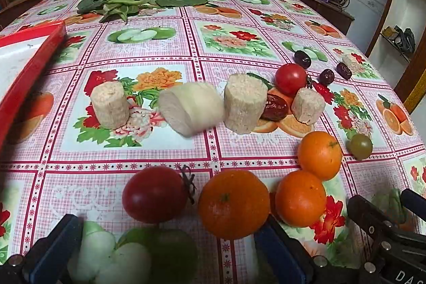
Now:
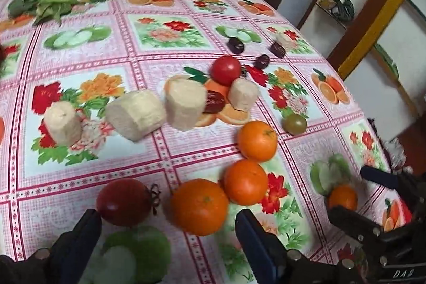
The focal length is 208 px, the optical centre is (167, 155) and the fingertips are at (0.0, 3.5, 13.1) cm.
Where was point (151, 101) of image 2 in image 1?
[208, 93]
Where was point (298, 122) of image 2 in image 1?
[364, 143]
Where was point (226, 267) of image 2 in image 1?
out of view
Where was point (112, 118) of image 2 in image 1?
[163, 108]
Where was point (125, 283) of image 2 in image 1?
out of view
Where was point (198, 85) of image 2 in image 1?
[259, 83]
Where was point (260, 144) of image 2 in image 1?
[322, 156]
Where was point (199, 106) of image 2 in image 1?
[258, 103]
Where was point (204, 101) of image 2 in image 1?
[265, 100]
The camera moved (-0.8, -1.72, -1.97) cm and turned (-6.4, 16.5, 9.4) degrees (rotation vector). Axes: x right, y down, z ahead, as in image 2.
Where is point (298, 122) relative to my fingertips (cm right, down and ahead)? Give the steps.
Same point in image 1: (364, 143)
Lens distortion: too large to triangulate
Depth ≈ 18.0 cm
Right of the camera ≈ 13.4 cm
Down from the camera ≈ -3.4 cm
Offset = (right, down, depth) - fingertips = (13.4, -3.4, 18.0) - (0.0, 3.5, 13.1) = (13.4, -6.9, 4.9) cm
If I closed now, would that point be between the fingertips? no
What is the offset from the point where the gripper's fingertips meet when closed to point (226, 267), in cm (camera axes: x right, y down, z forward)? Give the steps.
Same point in image 1: out of view, so can't triangulate
Depth ≈ 12.6 cm
Right of the camera ≈ 4.1 cm
Down from the camera ≈ 7.8 cm
Offset = (right, down, depth) - fingertips = (4.1, 7.8, 12.6) - (0.0, 3.5, 13.1) = (4.1, 4.3, -0.5) cm
If I closed now, would that point be between the fingertips? no
